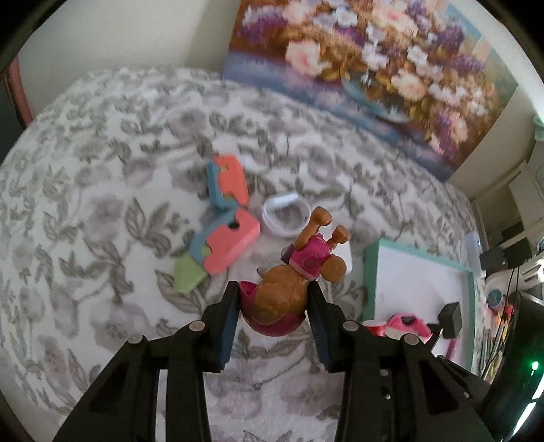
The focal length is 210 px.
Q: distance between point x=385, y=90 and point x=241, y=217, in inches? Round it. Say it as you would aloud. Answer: fourteen inches
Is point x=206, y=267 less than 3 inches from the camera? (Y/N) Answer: N
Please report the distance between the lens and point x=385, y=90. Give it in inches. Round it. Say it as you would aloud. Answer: eleven inches
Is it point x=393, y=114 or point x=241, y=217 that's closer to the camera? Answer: point x=241, y=217
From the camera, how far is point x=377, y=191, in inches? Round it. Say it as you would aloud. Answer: twelve inches
